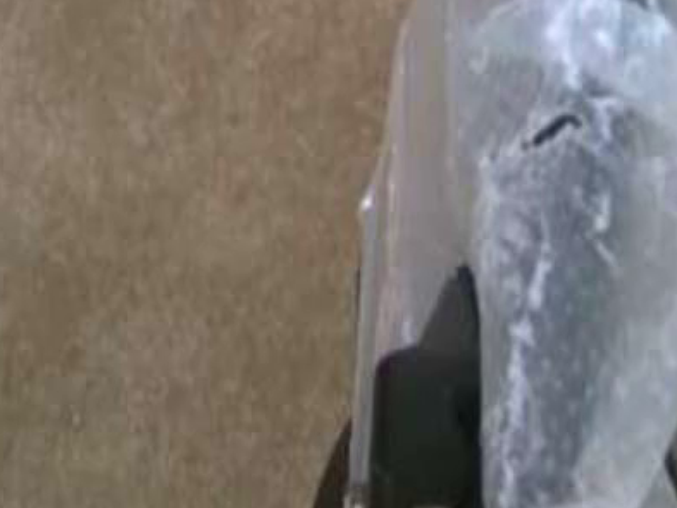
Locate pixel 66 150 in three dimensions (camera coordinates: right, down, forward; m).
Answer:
(-0.139, -0.039, 0.451)

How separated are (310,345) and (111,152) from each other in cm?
13.3

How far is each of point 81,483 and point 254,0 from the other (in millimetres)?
242

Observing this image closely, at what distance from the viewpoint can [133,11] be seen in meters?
0.498

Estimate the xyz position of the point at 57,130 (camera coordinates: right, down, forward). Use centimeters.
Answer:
(-14.5, -4.7, 45.7)

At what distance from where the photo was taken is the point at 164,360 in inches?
15.95

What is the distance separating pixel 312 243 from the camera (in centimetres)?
44.1

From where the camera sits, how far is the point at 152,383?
0.399 m

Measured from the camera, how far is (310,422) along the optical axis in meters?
0.397

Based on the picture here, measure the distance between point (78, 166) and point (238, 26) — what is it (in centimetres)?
11.4

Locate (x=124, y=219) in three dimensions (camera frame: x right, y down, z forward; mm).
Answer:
(-107, -12, 437)

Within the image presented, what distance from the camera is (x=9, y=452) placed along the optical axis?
37.8cm

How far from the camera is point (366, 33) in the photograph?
0.513 meters

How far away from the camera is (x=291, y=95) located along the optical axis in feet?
1.590

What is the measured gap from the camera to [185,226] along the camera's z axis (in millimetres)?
439
